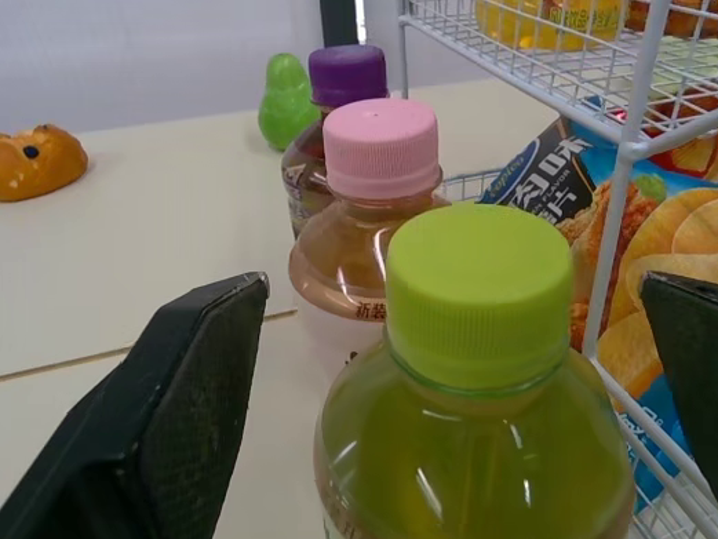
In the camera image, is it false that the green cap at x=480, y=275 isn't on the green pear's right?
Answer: yes
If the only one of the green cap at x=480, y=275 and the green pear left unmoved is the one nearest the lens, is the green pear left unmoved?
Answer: no
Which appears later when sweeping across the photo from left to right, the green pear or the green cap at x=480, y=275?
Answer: the green cap
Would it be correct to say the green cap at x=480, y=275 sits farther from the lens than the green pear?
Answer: no
